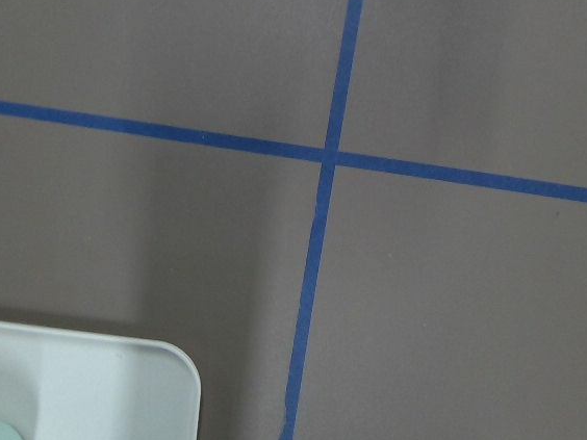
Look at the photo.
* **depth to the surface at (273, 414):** 355 mm
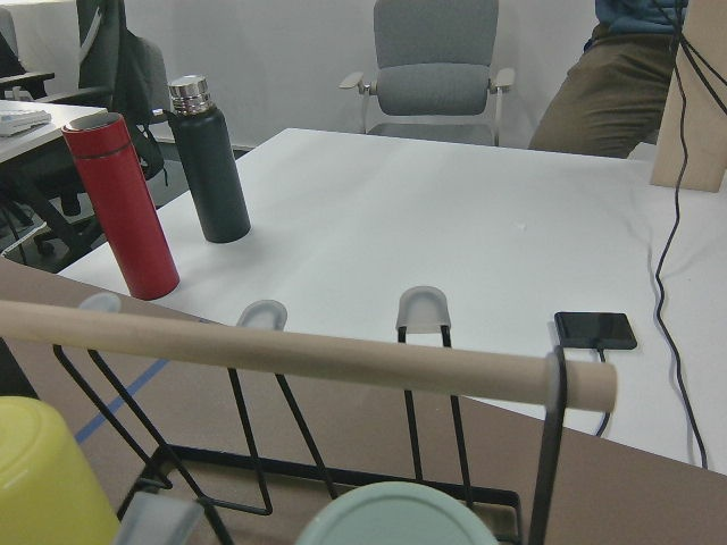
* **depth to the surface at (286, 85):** 2556 mm
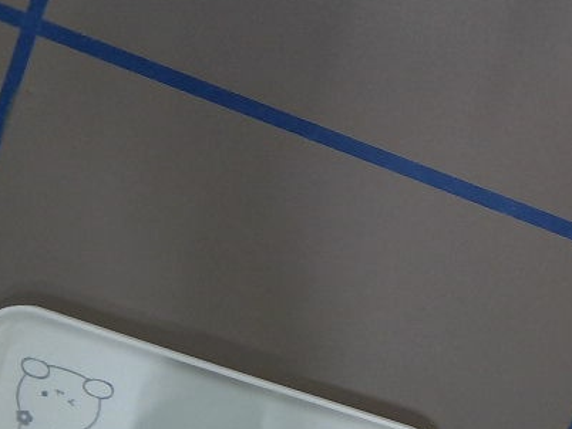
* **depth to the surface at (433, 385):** 407 mm
